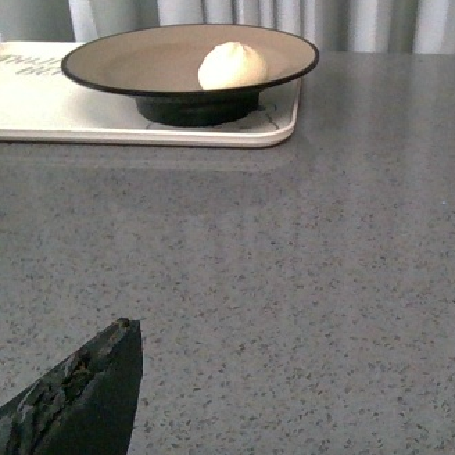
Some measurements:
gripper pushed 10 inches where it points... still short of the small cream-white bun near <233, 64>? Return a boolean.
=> true
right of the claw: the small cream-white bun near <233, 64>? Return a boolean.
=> false
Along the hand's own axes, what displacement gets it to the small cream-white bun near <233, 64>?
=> left by 2.8 inches, down by 2.0 inches, forward by 14.5 inches
